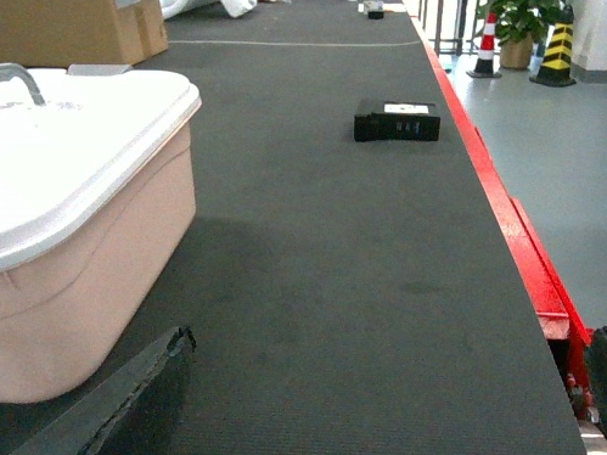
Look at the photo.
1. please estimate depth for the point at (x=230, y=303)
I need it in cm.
The camera is 44.2 cm from the point at (x=230, y=303).
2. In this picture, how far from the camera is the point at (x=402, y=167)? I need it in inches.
About 27.0 in.
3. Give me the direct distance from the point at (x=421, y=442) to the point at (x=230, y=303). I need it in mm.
Estimated: 205 mm.
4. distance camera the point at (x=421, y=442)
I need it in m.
About 0.315 m.
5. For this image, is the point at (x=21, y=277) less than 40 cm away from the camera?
Yes
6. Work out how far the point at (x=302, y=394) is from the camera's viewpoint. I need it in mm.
The camera is 353 mm from the point at (x=302, y=394).
